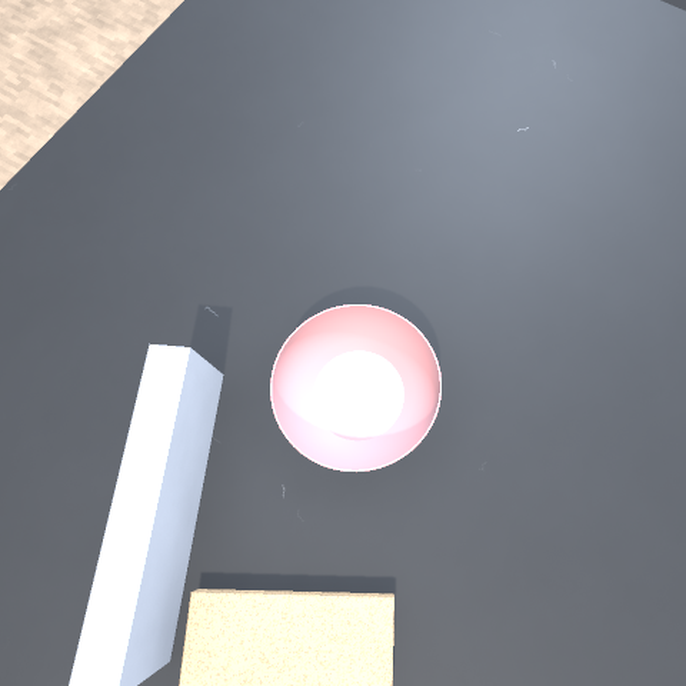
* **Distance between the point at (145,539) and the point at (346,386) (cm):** 13.9 cm
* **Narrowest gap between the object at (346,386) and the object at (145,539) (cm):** 3.9 cm
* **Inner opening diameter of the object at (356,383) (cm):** 9.8 cm
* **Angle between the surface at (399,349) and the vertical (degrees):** 46°
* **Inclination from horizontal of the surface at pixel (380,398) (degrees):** 0°
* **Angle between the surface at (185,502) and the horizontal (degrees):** 90°
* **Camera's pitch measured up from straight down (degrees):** 18°
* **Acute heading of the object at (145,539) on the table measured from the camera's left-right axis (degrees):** 84°
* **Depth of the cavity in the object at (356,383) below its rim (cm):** 3.0 cm
